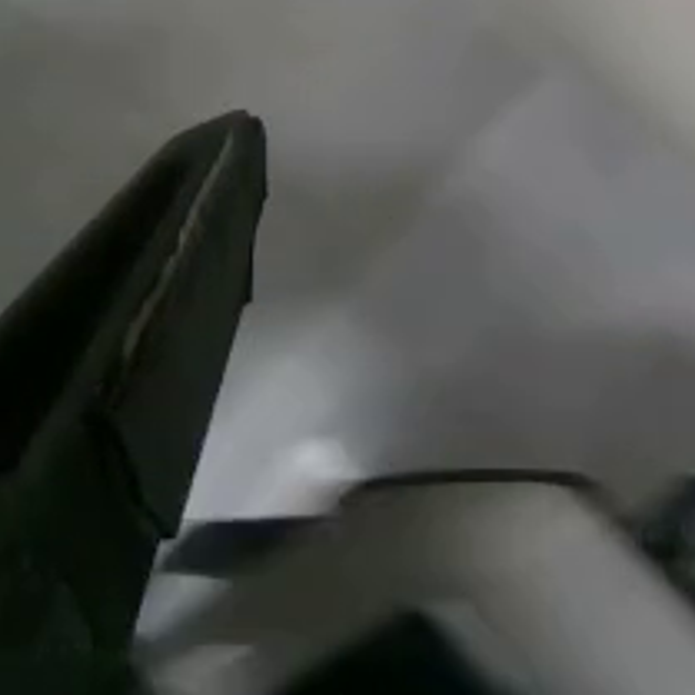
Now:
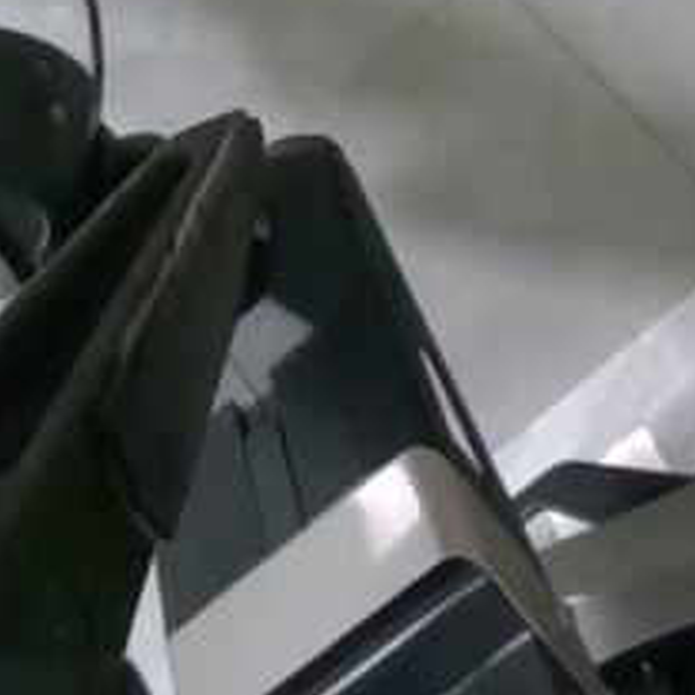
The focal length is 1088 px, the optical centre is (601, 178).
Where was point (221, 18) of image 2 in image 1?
out of view
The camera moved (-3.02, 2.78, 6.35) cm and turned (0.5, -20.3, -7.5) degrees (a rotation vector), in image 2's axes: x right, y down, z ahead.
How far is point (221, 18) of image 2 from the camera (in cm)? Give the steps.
In image 1: out of view, so can't triangulate
Depth by eye ≈ 59.2 cm
